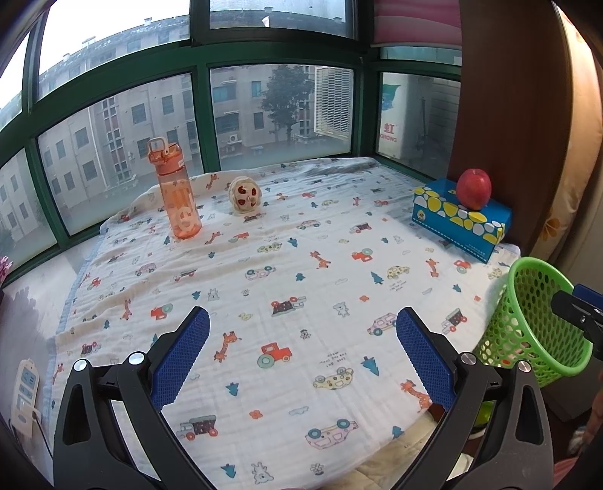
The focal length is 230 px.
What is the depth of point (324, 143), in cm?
87.6
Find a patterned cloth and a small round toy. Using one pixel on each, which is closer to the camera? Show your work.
Patterned cloth: pixel (286, 264), depth ~ 42.1 cm
Small round toy: pixel (245, 196), depth ~ 53.8 cm
Compare the depths: 42.1 < 53.8
Answer: patterned cloth
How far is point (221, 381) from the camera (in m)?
0.24
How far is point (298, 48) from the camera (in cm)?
56.0
